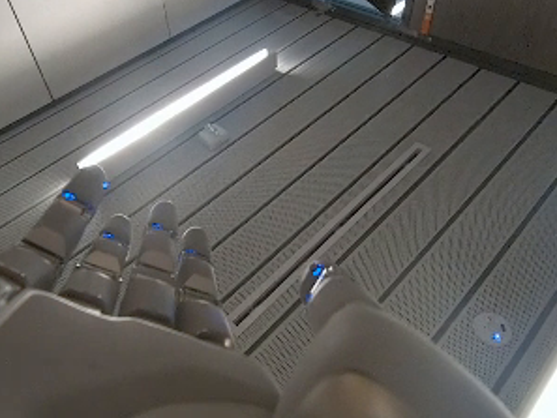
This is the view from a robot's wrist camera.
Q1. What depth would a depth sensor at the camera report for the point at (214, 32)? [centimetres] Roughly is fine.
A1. About 270 cm

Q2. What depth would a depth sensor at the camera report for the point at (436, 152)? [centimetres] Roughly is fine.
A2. About 197 cm

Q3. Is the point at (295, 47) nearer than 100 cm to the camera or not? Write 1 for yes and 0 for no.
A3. 0

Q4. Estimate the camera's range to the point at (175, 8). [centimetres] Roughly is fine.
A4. About 258 cm

